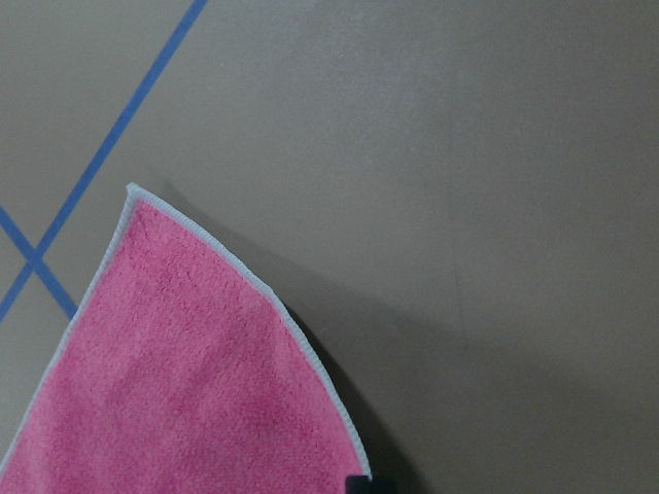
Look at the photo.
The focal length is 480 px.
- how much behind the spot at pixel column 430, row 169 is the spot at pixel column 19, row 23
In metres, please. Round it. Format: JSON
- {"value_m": 0.17}
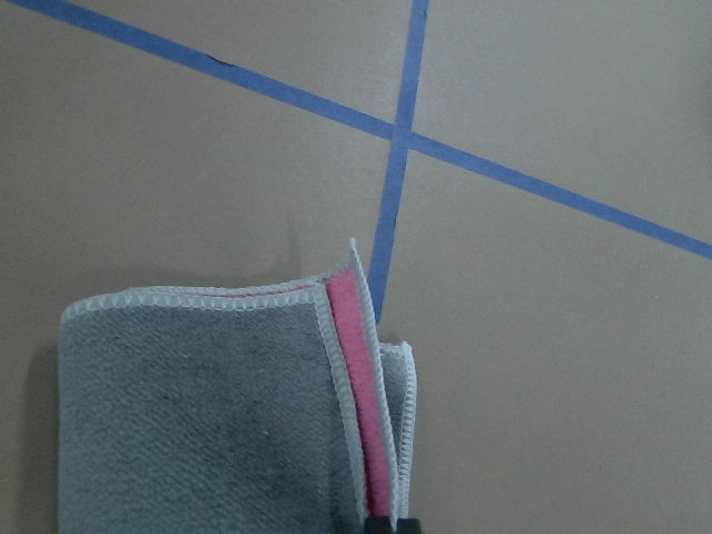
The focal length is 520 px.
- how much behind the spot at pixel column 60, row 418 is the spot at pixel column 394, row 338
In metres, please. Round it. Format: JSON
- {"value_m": 0.06}
